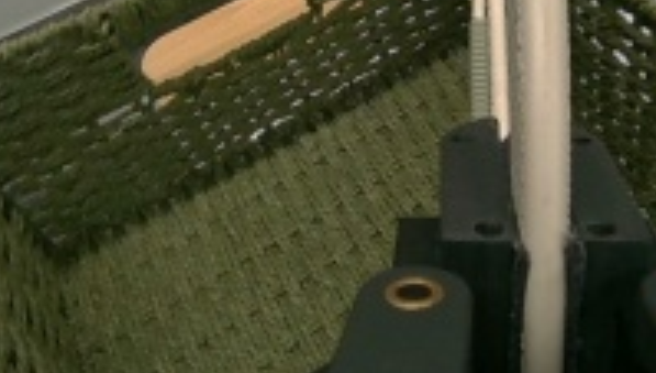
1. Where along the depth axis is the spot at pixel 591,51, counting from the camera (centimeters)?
Estimated at 28.6cm.
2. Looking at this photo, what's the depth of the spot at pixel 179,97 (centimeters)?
Roughly 34.8cm from the viewpoint.
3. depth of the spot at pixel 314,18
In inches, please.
It's 13.8in away.
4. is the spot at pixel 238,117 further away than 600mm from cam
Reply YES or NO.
NO
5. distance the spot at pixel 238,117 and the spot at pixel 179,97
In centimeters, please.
Approximately 3.5cm.
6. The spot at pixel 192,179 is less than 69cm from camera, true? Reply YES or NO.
YES
